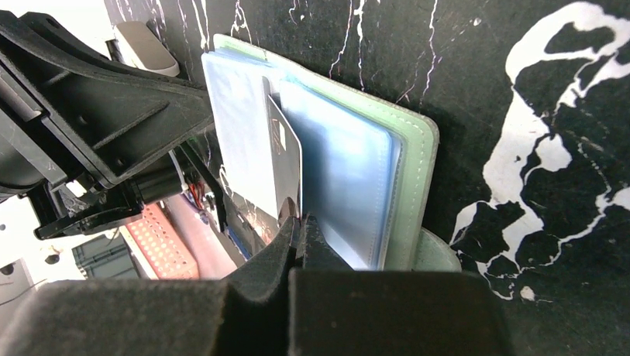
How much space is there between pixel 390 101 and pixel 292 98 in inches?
1.79

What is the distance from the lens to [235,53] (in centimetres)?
18.0

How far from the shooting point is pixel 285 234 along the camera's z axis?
0.115 metres

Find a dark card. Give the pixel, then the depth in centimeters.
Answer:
[286,164], 15.5 centimeters

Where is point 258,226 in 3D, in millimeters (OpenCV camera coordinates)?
(-46, 40, 274)

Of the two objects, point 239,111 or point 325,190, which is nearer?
point 325,190

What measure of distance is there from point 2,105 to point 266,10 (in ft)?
0.469

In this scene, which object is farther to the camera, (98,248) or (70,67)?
(98,248)

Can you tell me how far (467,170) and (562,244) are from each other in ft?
0.097

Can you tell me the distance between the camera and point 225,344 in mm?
41

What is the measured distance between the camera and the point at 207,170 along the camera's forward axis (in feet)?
1.191

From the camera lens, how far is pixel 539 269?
89 mm

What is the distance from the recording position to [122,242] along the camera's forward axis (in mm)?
2558

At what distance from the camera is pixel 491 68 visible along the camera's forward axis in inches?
3.19

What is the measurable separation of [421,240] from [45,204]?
365 millimetres

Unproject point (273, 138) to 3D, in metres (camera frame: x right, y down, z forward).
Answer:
(-0.020, -0.019, 0.164)

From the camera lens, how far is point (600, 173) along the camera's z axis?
2.77 inches
